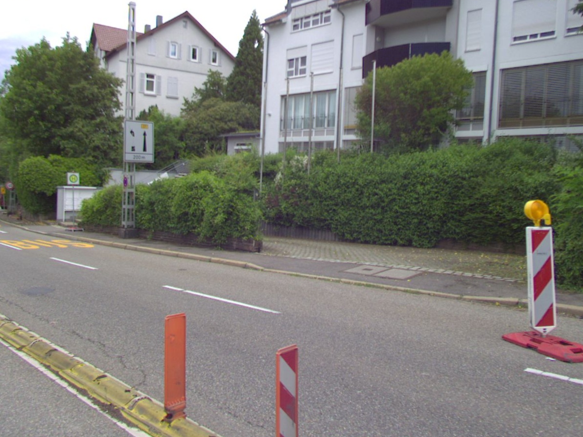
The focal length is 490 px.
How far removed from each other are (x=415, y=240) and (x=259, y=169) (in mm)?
9034

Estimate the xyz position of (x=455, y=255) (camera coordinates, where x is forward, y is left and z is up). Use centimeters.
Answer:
(1386, -456, -98)

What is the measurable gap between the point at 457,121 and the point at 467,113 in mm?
6633

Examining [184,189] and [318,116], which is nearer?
[184,189]

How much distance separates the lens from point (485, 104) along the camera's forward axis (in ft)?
83.2

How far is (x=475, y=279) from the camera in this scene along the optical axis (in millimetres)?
9478

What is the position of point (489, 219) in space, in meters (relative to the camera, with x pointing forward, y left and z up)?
(14.22, -5.66, -0.02)

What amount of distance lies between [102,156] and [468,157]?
2569 cm

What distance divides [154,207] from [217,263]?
6.98 metres

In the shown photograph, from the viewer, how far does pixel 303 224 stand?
63.3 feet

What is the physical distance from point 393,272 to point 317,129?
19431 mm

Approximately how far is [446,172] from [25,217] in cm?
3257

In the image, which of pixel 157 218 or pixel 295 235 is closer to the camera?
pixel 157 218

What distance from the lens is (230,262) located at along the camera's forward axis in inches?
487

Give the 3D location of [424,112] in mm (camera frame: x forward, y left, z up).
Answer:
(16910, -4606, 3558)

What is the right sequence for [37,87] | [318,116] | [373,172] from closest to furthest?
[373,172], [318,116], [37,87]

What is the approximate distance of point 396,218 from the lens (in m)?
16.1

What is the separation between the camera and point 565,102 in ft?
65.1

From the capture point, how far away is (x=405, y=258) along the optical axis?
13200 millimetres

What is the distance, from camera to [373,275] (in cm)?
1027

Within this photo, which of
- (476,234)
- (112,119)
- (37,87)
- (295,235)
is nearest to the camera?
(476,234)

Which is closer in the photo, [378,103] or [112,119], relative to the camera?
[378,103]

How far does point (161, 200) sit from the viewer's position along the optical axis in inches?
692
